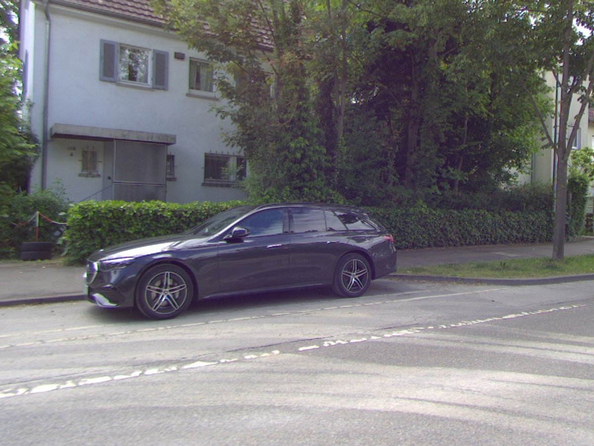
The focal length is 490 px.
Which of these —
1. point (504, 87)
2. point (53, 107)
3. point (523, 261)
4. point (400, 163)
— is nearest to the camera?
point (523, 261)

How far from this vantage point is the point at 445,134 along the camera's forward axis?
16.1m

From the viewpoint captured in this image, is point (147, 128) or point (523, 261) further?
point (147, 128)

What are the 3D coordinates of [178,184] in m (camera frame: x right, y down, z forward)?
(-3.86, -1.23, 16.44)

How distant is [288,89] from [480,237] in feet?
25.9

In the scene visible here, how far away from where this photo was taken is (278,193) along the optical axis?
1204 cm

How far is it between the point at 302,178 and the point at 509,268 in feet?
18.0

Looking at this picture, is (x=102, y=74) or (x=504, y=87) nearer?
(x=504, y=87)

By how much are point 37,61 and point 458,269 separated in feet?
41.4

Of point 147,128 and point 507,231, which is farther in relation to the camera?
point 507,231

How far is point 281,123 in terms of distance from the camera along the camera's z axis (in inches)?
500

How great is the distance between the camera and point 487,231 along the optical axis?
15.6 meters

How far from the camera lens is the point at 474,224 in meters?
15.2

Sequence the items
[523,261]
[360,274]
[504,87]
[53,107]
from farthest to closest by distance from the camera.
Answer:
[53,107] > [504,87] > [523,261] > [360,274]

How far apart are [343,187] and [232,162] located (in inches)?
216

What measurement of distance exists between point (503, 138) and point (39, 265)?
43.0 ft

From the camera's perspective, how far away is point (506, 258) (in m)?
11.5

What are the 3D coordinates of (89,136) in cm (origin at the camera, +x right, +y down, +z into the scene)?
(-611, -248, 1498)

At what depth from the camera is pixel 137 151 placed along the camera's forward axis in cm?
1544

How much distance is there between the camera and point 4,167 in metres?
13.7

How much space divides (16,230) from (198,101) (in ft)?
22.3

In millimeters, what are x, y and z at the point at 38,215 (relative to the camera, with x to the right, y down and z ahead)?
(-6083, -192, 12176)

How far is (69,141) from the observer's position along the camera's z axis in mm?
14735
